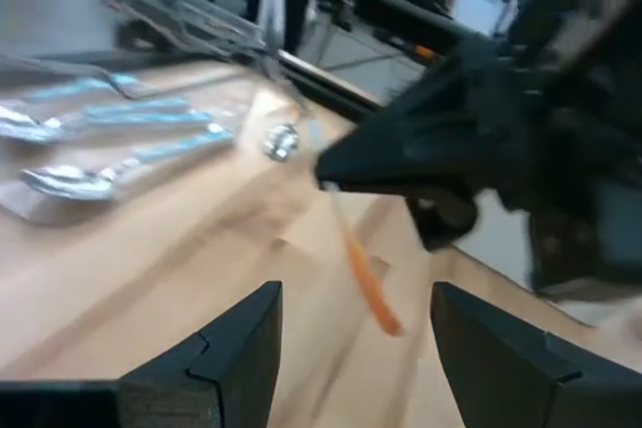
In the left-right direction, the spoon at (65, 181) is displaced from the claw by 0.18m to the left.
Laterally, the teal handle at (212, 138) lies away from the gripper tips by 0.12m to the left.
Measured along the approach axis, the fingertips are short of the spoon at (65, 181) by 0.16m.
